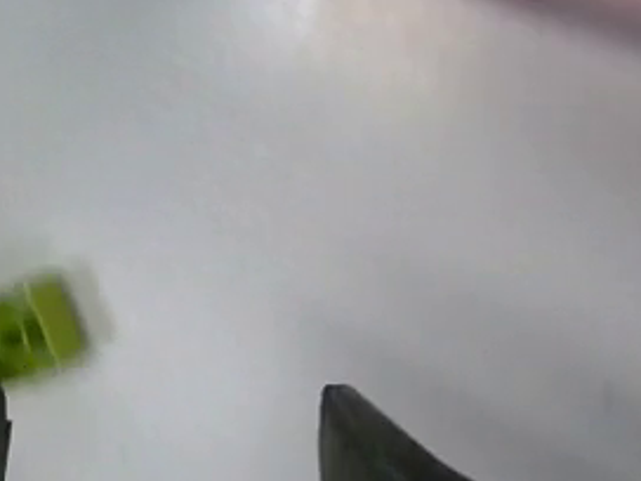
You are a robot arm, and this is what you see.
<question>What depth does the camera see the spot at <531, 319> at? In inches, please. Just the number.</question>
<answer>11.4</answer>
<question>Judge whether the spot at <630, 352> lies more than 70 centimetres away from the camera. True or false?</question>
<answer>false</answer>
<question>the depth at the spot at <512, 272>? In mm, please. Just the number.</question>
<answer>289</answer>
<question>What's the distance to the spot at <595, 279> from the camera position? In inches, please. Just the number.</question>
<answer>11.2</answer>
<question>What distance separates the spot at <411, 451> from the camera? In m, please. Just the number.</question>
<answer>0.112</answer>
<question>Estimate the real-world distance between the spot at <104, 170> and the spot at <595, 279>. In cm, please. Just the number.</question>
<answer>15.9</answer>
